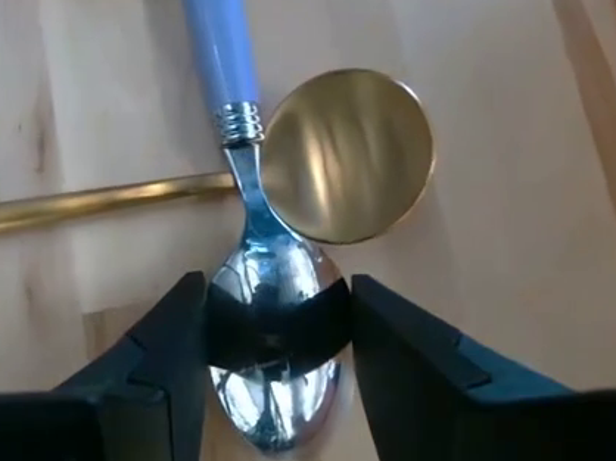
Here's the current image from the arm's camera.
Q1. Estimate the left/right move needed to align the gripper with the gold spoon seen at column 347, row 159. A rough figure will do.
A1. About 13 mm to the right, I think.

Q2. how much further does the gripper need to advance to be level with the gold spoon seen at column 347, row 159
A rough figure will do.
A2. About 10 mm.

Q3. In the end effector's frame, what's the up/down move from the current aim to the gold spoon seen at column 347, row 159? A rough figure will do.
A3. That's 29 mm up, gripper frame.

